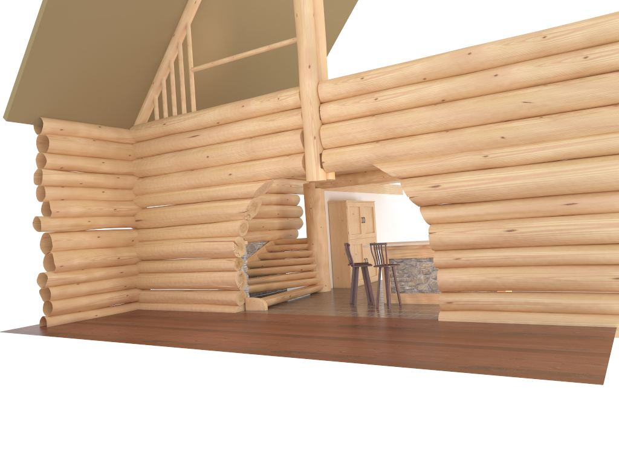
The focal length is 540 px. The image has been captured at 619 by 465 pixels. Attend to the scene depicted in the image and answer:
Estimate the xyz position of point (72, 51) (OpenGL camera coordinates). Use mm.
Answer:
(-4778, 3655, -10823)

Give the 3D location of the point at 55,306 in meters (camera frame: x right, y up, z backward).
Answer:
(-5.33, -1.55, -11.24)

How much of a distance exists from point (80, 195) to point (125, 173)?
136 centimetres

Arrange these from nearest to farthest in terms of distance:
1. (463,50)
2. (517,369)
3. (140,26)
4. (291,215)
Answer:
(517,369)
(463,50)
(140,26)
(291,215)

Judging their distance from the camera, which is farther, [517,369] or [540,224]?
[540,224]

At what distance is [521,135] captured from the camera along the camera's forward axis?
27.2ft

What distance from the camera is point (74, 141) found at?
11728 mm

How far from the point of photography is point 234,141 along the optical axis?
11439mm

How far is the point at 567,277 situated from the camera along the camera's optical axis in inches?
315

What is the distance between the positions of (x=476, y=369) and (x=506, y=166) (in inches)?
153

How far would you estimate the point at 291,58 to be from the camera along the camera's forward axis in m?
15.9

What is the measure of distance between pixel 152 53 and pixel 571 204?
9.35 m

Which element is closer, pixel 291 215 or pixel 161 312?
pixel 161 312

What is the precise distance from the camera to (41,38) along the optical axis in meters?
10.2

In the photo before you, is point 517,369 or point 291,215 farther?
point 291,215

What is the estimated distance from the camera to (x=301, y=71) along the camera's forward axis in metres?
10.3

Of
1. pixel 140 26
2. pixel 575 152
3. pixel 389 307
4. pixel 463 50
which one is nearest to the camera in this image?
pixel 575 152

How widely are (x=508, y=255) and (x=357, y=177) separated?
18.7 feet

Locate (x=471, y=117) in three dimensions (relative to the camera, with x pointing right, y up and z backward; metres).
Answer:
(2.63, 1.87, -8.73)

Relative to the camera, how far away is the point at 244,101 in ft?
37.0

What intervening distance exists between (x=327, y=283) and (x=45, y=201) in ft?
23.1

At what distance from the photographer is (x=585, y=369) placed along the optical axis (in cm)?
572

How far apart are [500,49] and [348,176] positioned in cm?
578
